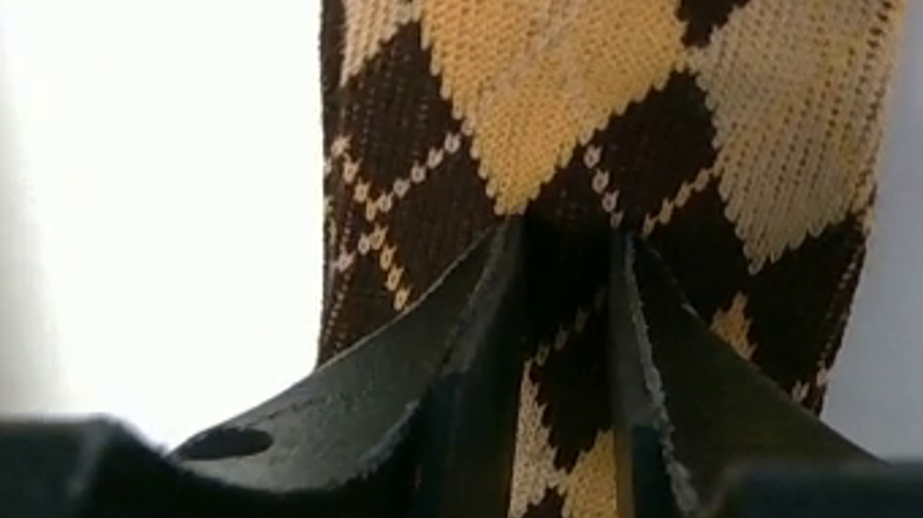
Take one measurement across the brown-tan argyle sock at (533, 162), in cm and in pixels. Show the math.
Real size ~ 7.1 cm
Endpoints: (324, 127), (867, 218)
Size in the image = sqrt((867 - 324)**2 + (218 - 127)**2) = 551 px
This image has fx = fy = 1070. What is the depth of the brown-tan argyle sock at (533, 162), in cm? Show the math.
Depth = focal length * real size / size in the image = 1070 * 7.1 / 551 = 13.8 cm
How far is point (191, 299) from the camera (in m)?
0.165
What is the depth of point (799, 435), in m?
0.080
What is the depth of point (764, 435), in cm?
7.9
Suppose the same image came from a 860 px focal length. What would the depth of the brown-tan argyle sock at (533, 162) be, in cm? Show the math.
Depth = focal length * real size / size in the image = 860 * 7.1 / 551 = 11.1 cm
